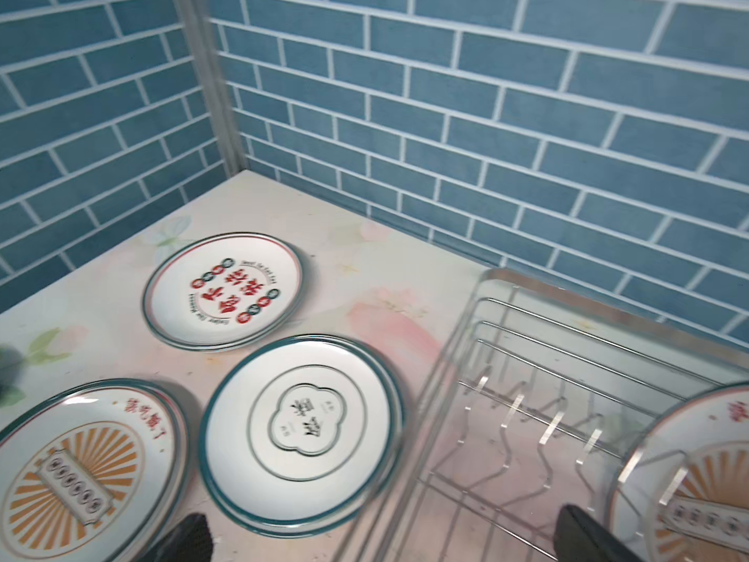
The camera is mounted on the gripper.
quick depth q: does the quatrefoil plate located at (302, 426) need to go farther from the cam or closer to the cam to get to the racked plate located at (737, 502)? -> closer
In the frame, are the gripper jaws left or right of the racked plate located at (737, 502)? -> left
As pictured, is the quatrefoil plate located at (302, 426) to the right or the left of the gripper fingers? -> left
